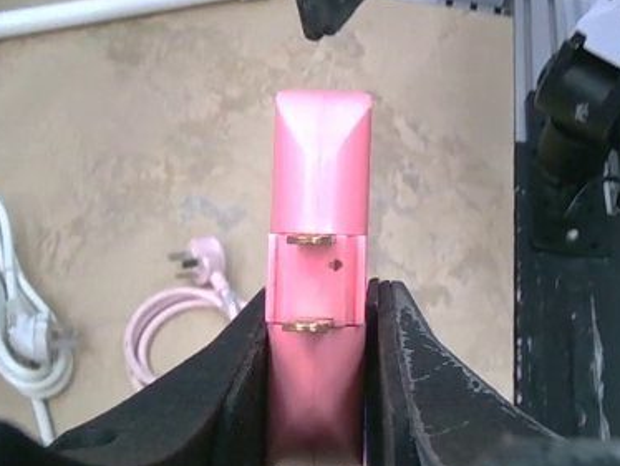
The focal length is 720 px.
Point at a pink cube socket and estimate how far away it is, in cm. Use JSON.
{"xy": [317, 251], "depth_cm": 11.2}
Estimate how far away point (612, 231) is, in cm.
63.7
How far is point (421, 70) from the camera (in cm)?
76.3
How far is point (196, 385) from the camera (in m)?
0.09
